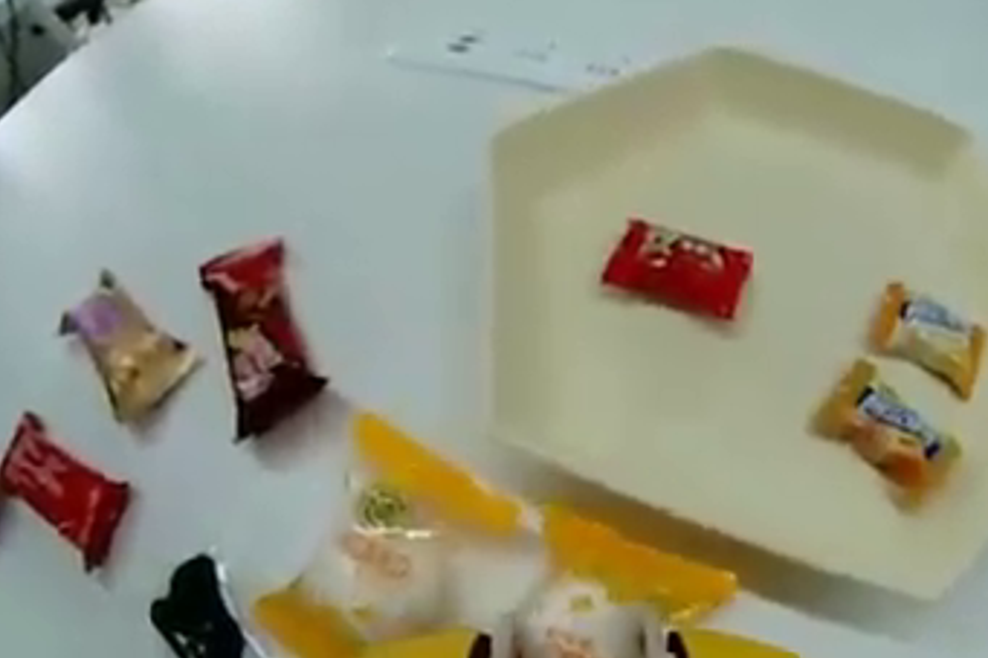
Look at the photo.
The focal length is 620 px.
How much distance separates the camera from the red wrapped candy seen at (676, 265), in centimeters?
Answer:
19.2 centimeters
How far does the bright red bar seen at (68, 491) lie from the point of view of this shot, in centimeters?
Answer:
15.3 centimeters
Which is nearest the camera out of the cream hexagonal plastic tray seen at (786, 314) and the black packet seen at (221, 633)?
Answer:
The black packet
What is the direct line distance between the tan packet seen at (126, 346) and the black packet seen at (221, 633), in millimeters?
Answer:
114 millimeters
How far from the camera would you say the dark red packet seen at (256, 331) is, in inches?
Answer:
7.3 inches
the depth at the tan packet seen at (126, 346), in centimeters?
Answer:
18.2 centimeters
